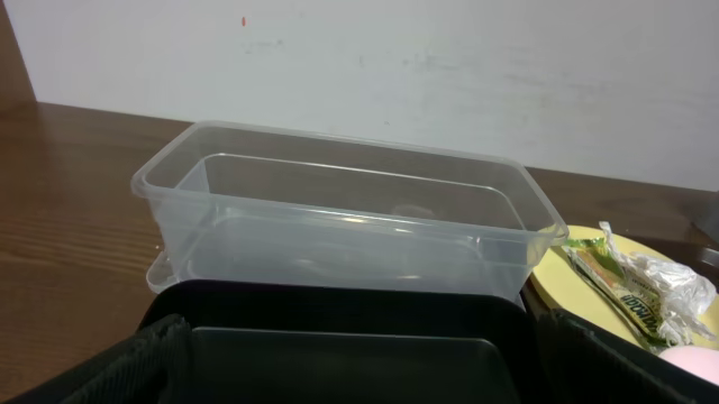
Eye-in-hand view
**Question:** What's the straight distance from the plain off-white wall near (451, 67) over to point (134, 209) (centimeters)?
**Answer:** Around 45.8 cm

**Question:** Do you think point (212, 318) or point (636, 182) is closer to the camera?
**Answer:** Point (212, 318)

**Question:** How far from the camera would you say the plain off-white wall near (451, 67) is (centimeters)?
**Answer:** Around 54.3 cm

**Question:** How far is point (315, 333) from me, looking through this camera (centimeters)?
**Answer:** Around 28.1 cm

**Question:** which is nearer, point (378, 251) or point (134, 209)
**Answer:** Point (378, 251)

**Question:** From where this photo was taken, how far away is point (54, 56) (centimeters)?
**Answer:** Around 56.4 cm

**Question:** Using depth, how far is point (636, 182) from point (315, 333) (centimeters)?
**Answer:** Around 61.8 cm

